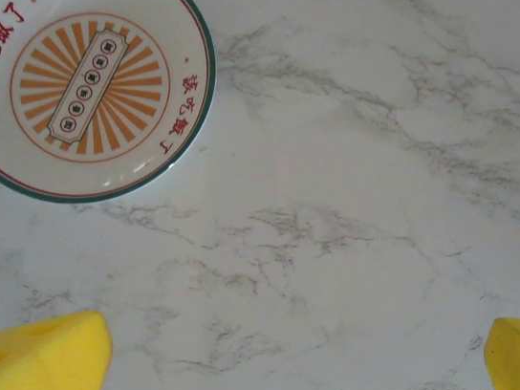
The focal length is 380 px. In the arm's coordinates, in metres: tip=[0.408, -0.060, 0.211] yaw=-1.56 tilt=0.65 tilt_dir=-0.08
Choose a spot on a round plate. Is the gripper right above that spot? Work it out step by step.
Round plate: pixel (103, 74)
Spot straight below the gripper: (282, 288)
Error right in the picture: about -0.145 m
Error up in the picture: about 0.169 m
Picture right, in the arm's axes = (cos(yaw), sin(yaw)) = (cos(-1.56), sin(-1.56)) = (0.011, -1.000)
Picture up, in the arm's axes = (-sin(yaw), cos(yaw)) = (1.000, 0.011)
Move = error right * picture right + error up * picture up = -0.145 * (0.011, -1.000) + 0.169 * (1.000, 0.011) = (0.167, 0.147) m
New position = tip + move = (0.408, -0.060) + (0.167, 0.147) = (0.575, 0.087) m
Length of the move = sqrt(0.167^2 + 0.147^2) = 0.222 m
Lined up (within 0.02 m)? 0.222 >= 0.02, so no
